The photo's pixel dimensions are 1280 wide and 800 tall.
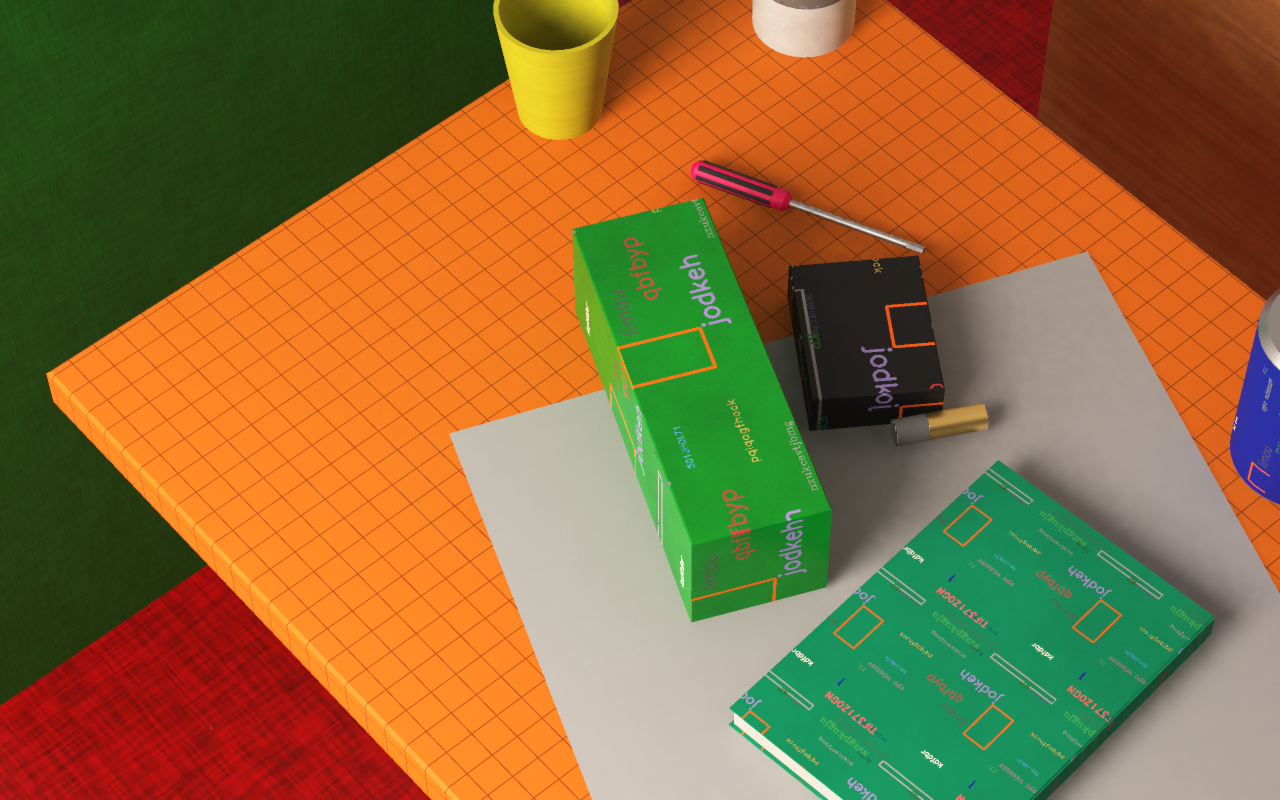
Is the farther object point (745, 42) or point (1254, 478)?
point (745, 42)

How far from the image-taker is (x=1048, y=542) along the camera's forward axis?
5.342 ft

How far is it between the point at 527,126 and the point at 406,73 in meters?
0.391

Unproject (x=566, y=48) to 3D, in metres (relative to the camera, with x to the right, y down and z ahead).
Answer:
(-0.042, -0.201, 1.824)

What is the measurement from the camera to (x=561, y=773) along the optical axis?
1.569m

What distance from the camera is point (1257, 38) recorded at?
2.111m

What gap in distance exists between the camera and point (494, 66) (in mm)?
2257

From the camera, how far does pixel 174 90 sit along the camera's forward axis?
79.92 inches

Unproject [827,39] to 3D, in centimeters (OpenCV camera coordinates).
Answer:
(10.8, -20.8, 184.3)

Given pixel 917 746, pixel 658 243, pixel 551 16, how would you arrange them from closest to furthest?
pixel 917 746
pixel 658 243
pixel 551 16

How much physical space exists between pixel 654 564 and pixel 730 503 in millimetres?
82

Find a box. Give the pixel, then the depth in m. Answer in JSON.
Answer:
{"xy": [864, 342], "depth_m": 1.691}

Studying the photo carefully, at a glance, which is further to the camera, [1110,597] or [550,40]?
[550,40]

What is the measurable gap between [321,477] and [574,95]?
26.8 cm

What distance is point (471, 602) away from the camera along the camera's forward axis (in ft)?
5.345

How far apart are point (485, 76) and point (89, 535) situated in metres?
0.432

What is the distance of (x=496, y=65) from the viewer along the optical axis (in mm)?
2258

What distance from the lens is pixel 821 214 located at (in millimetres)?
1770
